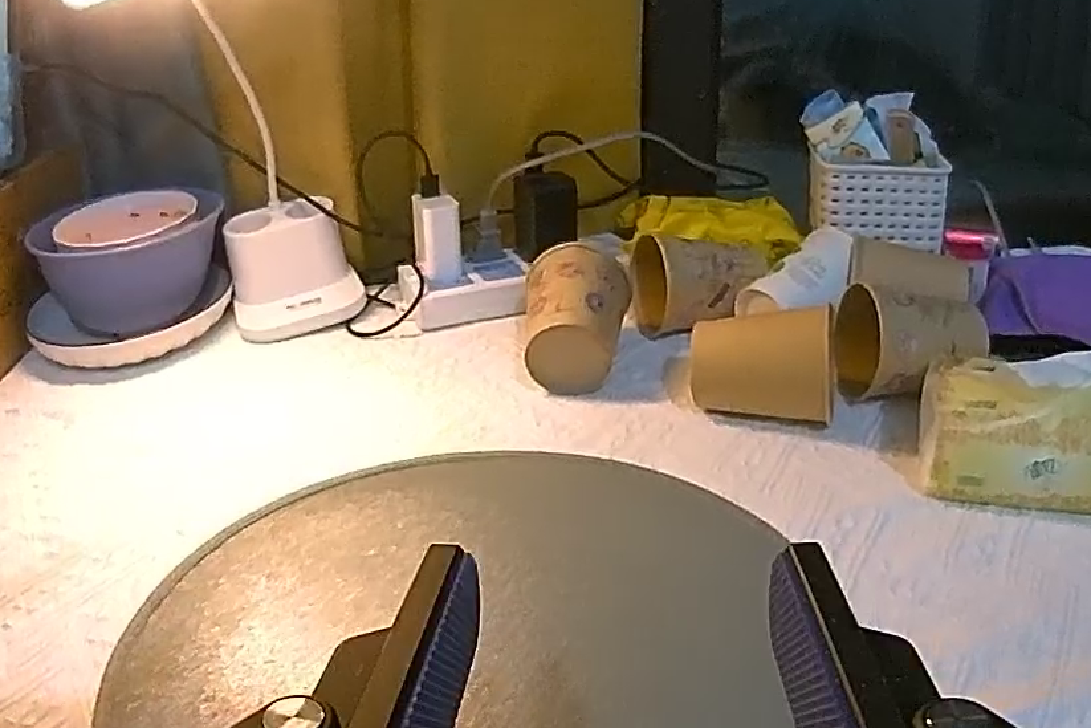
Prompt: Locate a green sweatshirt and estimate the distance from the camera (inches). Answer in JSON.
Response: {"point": null, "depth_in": null}

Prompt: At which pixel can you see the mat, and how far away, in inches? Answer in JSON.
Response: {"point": [503, 544], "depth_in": 14.7}

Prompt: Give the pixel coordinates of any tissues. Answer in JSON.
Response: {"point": [1033, 440]}

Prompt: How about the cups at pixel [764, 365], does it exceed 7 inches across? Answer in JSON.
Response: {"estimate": false}

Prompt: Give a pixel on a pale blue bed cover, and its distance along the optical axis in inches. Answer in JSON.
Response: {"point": null, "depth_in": null}

